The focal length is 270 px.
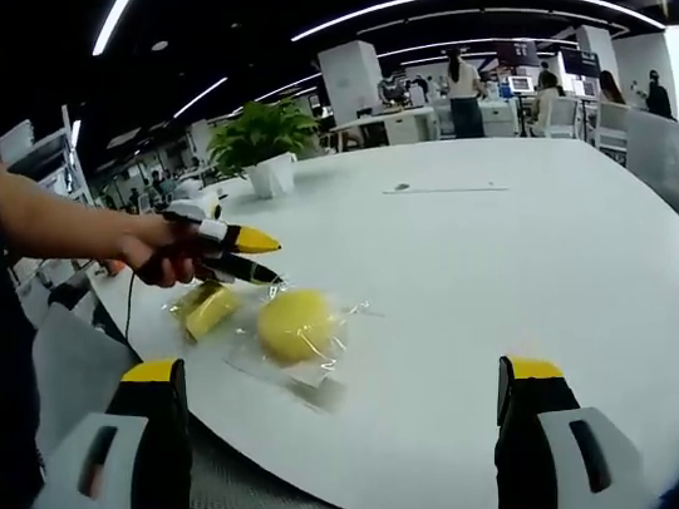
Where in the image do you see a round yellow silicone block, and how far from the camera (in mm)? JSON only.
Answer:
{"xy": [294, 324], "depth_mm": 255}

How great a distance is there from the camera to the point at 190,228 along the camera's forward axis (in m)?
0.29

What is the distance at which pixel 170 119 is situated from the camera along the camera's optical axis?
4.88 m

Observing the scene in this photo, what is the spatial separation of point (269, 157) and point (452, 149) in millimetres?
627

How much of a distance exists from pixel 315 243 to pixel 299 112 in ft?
1.78

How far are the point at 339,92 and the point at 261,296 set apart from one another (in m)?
5.83

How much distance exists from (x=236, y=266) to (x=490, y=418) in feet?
1.07

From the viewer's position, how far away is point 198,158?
5.53 meters

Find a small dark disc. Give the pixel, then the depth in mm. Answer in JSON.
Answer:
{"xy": [403, 186], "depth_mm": 612}

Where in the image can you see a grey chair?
(660, 163)

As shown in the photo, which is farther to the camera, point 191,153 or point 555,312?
point 191,153

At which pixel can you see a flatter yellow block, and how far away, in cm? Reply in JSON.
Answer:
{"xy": [208, 307], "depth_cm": 33.2}

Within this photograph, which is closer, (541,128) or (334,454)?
(334,454)

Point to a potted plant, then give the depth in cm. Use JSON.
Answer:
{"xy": [267, 151], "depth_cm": 76.6}

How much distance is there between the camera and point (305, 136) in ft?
2.68

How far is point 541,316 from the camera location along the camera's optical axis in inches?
8.18

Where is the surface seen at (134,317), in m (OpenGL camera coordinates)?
(-0.430, -0.137, -0.422)

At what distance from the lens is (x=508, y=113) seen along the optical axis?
7.247ft

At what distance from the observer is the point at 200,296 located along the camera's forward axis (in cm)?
34.6

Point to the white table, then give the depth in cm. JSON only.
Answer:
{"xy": [503, 251], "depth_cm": 31.2}

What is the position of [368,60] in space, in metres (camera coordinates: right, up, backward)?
(0.613, 4.160, -4.545)

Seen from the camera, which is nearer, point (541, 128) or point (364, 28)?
point (541, 128)

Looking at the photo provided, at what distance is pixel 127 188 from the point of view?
4.75 meters
